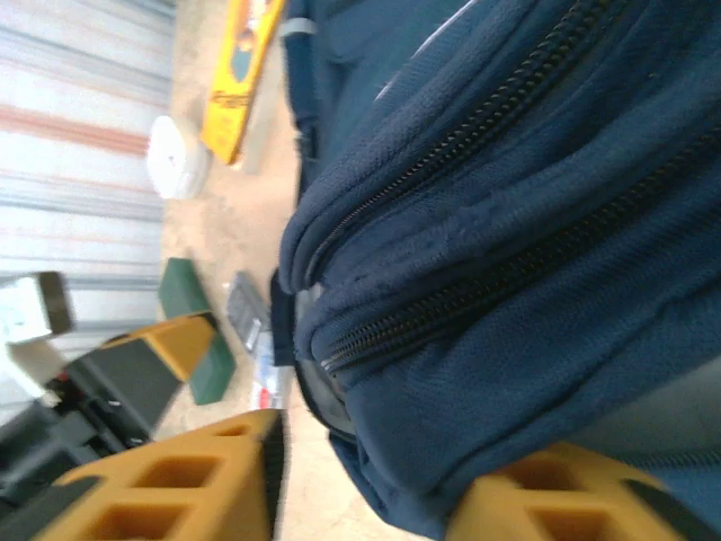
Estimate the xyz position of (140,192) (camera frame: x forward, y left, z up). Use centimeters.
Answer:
(71.9, 35.4, 12.3)

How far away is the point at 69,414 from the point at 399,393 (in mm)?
253

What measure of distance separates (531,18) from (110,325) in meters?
0.78

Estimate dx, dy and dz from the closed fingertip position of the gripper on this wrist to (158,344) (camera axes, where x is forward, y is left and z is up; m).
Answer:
(0.167, 0.118, -0.011)

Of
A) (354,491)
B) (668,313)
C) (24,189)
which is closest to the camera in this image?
(668,313)

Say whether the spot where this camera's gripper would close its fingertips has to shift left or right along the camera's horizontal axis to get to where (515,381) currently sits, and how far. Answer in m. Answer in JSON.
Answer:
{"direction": "right", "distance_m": 0.023}

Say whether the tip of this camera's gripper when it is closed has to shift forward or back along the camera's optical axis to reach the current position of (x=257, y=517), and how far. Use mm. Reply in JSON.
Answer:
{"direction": "back", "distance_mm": 20}

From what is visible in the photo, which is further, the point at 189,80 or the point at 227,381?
the point at 189,80

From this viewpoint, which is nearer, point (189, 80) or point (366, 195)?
point (366, 195)

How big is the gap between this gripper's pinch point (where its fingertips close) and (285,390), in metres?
0.32

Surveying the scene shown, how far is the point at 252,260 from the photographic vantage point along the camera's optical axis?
467 mm

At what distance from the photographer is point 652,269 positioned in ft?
0.21

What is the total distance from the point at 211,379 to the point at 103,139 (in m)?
0.44

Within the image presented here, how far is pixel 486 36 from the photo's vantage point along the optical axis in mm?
63

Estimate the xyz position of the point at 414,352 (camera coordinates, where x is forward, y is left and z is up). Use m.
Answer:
(0.074, -0.009, -0.014)

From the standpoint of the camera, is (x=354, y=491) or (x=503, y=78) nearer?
(x=503, y=78)

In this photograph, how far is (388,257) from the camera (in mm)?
74

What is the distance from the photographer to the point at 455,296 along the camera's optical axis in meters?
0.07

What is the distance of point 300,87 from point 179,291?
33.8cm

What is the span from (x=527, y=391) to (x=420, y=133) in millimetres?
42

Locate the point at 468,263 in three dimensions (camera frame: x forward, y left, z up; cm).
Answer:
(6.8, -1.7, 0.1)

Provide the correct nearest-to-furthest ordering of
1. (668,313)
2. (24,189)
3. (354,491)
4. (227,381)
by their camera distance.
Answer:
(668,313) → (354,491) → (227,381) → (24,189)

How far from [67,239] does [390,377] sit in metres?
0.73

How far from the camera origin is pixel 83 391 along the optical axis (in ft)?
0.85

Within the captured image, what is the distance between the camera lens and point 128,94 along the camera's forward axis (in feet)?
2.28

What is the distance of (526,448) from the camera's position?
0.216 feet

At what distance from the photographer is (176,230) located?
2.118 feet
